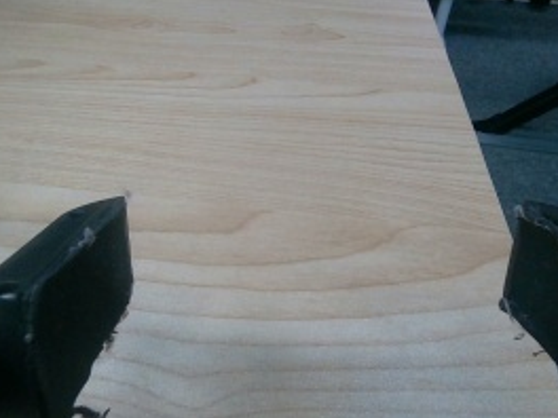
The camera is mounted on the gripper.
Weighing the surface at column 375, row 79 against the surface at column 132, row 410 for camera distance, the nearer is the surface at column 132, row 410.
The distance between the lens and the surface at column 548, row 191 is 45.6 inches.
The surface at column 11, row 305 and the surface at column 366, row 283 differ in depth, and the closer of them is the surface at column 11, row 305.
The camera depth at the surface at column 149, row 155 is 7.6 inches.
The range from the camera to the surface at column 356, row 66 is 10.2 inches.
